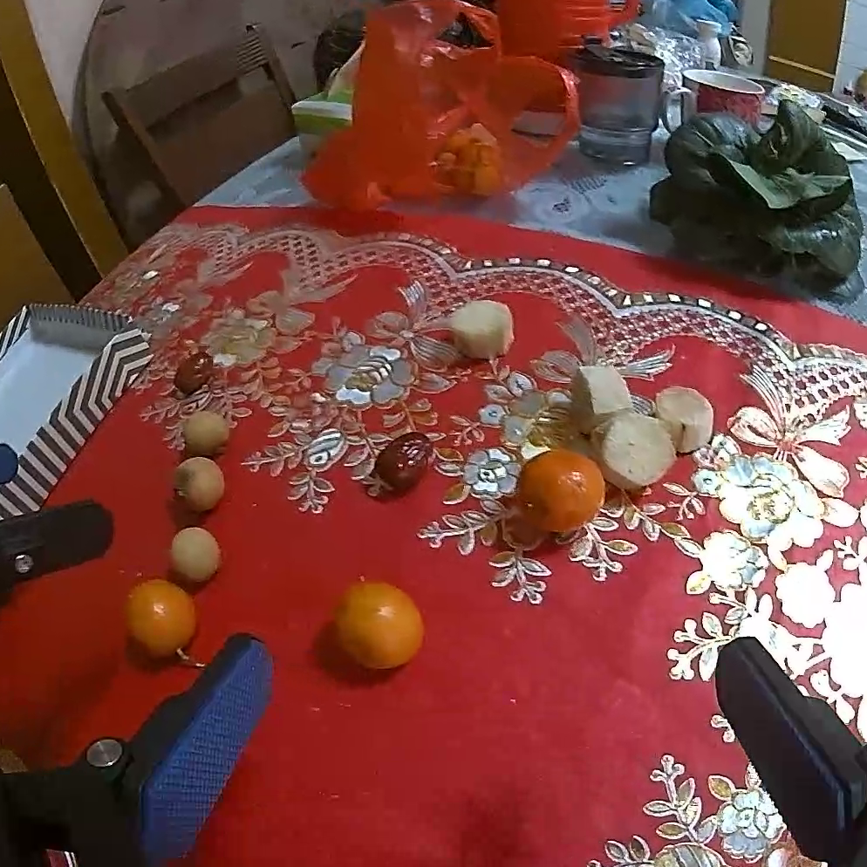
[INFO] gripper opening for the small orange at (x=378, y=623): 3 cm
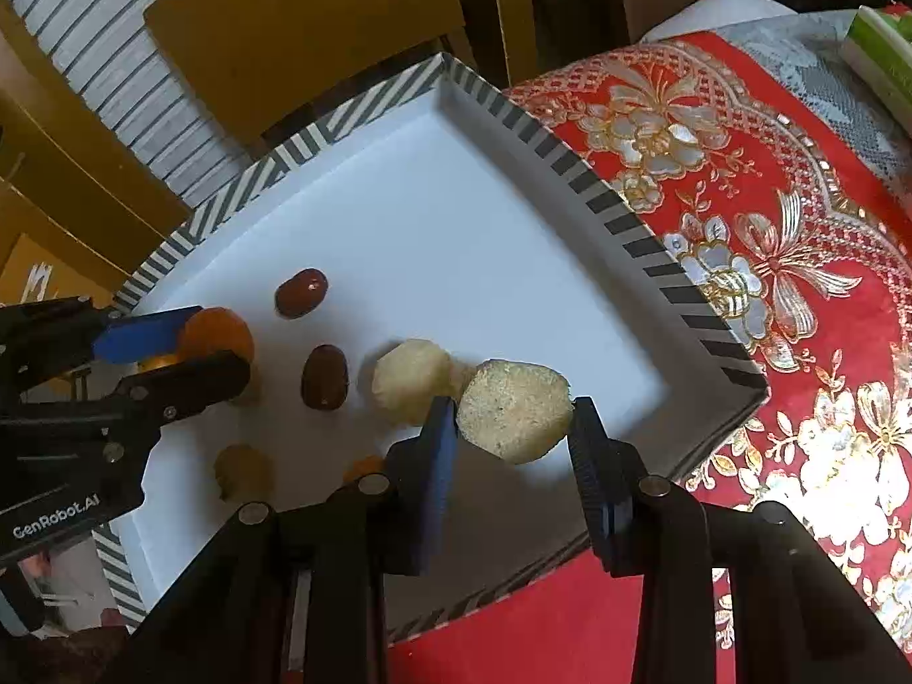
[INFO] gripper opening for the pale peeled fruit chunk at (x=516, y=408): 3 cm
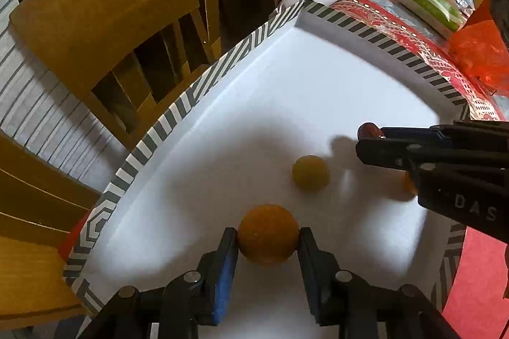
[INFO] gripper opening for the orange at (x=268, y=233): 3 cm
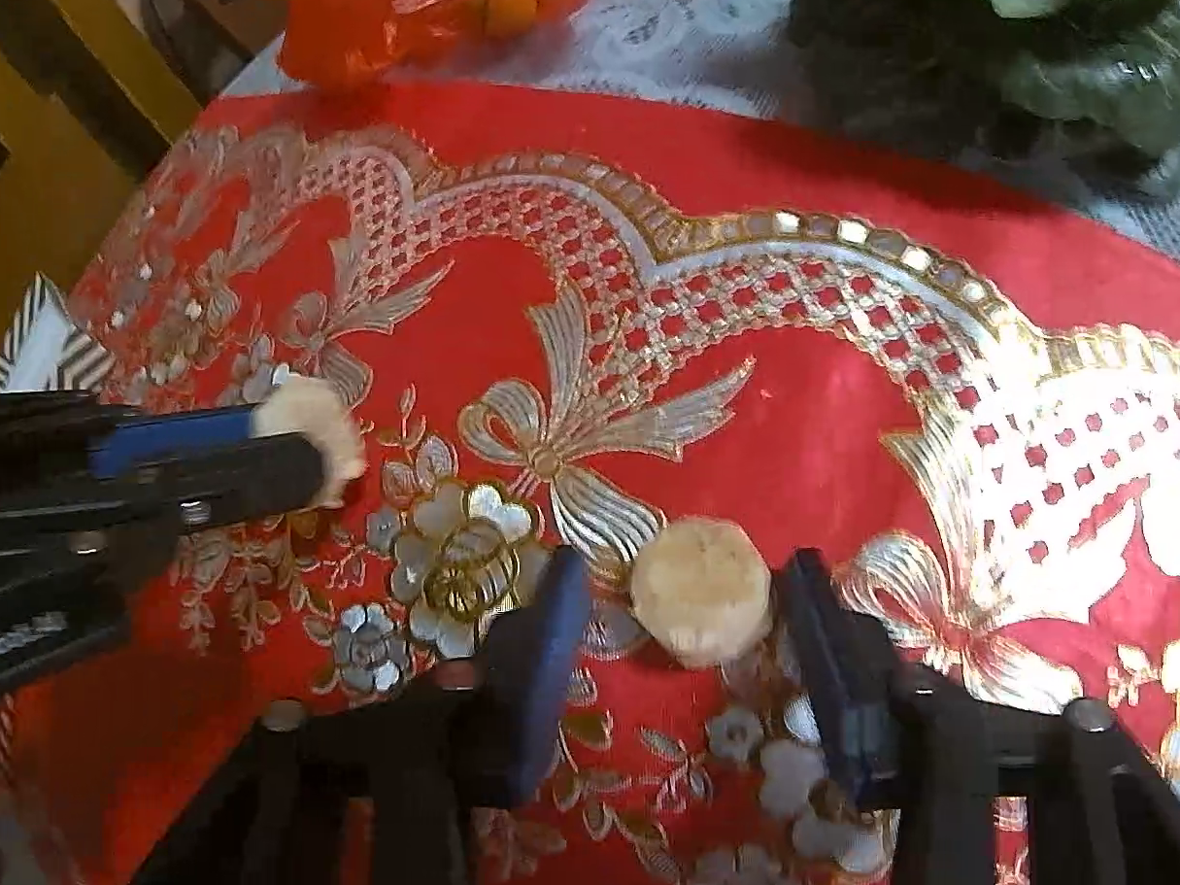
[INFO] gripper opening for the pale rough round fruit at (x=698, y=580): 3 cm
